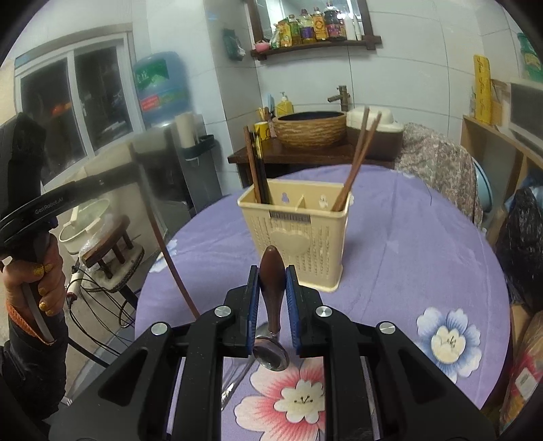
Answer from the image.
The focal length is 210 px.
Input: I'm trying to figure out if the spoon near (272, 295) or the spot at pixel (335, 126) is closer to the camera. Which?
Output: spoon near (272, 295)
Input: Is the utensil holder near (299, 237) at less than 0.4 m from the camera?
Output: yes
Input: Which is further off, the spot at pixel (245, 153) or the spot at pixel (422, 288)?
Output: spot at pixel (245, 153)
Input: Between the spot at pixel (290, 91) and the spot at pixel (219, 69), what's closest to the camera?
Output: spot at pixel (219, 69)
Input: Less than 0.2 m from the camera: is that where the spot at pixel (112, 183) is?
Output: yes
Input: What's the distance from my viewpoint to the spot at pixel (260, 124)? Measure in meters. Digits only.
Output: 1.152
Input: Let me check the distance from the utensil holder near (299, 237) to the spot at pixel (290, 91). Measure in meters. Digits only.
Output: 1.182
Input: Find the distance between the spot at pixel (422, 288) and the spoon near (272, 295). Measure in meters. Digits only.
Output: 0.300
